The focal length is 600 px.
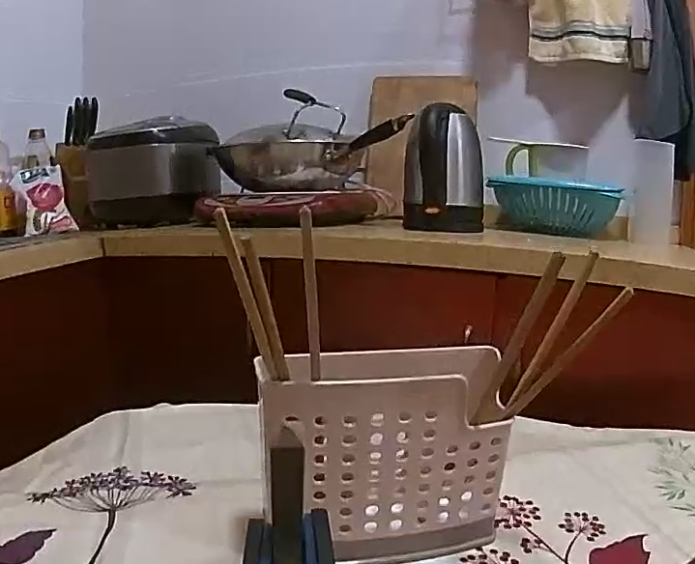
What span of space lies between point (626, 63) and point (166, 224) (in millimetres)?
1081

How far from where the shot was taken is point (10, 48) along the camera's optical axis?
1406mm

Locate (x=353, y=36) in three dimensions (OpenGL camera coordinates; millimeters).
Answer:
(27, 632, -1426)

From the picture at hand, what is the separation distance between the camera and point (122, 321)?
1.09 metres

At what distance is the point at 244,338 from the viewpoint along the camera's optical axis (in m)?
1.00

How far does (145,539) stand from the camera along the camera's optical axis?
16.33 inches

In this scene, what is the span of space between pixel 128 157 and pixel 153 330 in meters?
0.38

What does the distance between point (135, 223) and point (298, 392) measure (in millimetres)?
950

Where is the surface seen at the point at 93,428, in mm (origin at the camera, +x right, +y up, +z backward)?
(-319, -178, -679)

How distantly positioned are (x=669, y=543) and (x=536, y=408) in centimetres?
44.3

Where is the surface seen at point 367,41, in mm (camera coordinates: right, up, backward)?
(62, 615, -1417)

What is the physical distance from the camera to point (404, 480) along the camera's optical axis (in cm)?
39.5

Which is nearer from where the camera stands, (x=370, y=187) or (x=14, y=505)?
(x=14, y=505)

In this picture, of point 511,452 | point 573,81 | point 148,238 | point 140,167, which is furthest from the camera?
point 573,81

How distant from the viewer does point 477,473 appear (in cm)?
41.4

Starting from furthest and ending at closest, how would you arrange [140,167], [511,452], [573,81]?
1. [573,81]
2. [140,167]
3. [511,452]

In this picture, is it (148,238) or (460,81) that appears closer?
(148,238)

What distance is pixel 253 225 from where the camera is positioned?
3.562 ft

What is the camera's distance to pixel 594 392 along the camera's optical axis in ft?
2.72

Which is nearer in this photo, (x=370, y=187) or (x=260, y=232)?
(x=260, y=232)

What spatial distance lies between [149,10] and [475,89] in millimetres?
985

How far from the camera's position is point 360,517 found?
39.3 cm

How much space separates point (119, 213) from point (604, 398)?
99.4cm
